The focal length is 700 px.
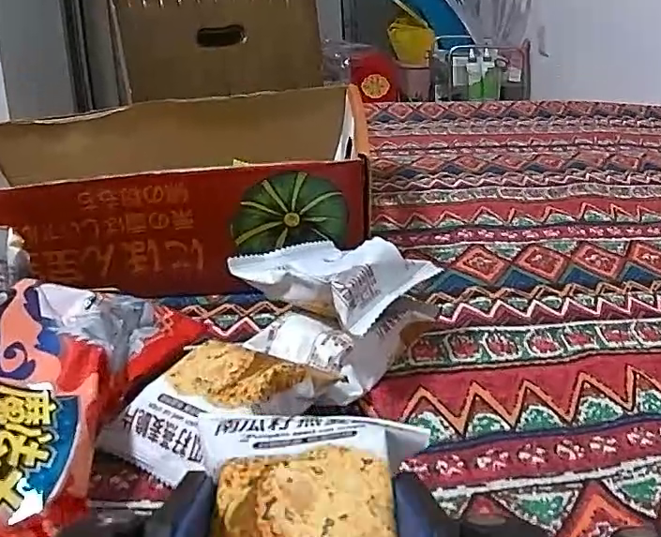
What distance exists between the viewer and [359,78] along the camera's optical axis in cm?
203.2

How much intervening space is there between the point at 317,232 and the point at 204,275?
64 millimetres

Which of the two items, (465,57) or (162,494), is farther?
(465,57)

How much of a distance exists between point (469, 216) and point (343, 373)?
0.711 feet

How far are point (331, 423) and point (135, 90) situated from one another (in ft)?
4.01

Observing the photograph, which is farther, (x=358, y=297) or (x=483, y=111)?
(x=483, y=111)

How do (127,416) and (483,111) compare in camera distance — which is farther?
(483,111)

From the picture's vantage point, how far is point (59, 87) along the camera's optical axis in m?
3.36

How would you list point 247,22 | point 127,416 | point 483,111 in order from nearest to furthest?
point 127,416
point 483,111
point 247,22

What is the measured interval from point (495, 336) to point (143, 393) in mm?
159

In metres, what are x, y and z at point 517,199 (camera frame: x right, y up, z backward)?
(0.133, 0.051, -0.486)

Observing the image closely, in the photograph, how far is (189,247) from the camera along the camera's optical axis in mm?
354

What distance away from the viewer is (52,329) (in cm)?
25.4

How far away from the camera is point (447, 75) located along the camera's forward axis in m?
2.15

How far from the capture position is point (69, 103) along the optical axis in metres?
3.52

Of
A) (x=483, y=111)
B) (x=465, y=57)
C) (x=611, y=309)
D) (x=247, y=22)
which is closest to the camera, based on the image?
(x=611, y=309)

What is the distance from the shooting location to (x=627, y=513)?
0.20m

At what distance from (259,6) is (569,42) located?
863 millimetres

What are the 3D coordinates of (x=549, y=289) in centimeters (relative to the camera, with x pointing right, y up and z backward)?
(11.5, -1.0, -35.5)

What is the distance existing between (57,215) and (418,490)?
278 mm

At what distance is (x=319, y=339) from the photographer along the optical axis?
0.28 metres

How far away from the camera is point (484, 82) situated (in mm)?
2005

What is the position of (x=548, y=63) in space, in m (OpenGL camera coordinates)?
(0.630, 0.601, -1.898)
